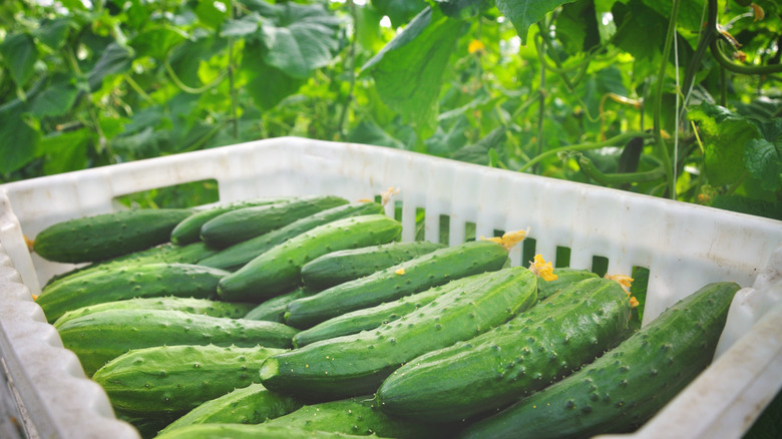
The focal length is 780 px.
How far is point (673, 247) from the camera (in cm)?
52.4
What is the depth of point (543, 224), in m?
0.59
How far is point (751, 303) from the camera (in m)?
0.43
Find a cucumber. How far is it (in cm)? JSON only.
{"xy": [400, 339], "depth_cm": 46.3}
